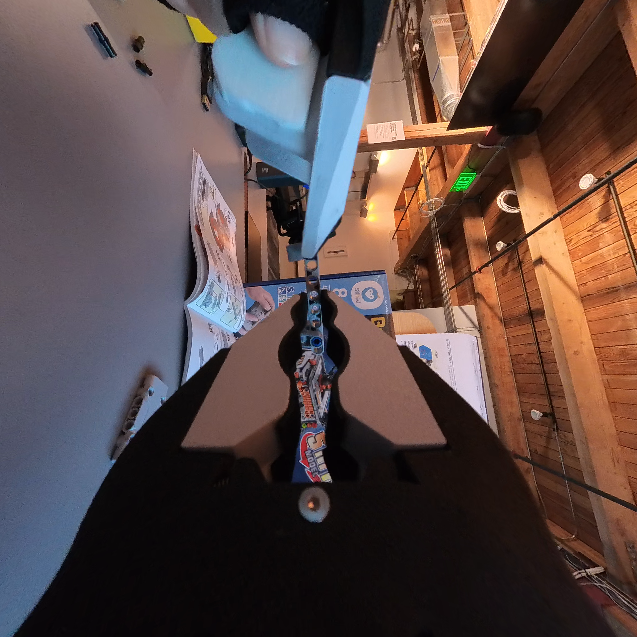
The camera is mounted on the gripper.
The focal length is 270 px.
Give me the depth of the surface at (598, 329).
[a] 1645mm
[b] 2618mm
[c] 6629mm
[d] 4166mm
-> b
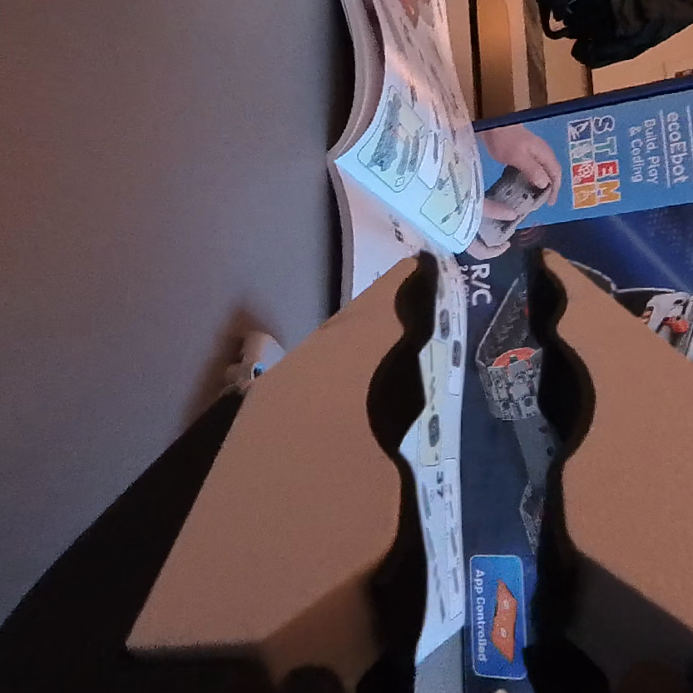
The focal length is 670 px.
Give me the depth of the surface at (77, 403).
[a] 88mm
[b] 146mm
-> b
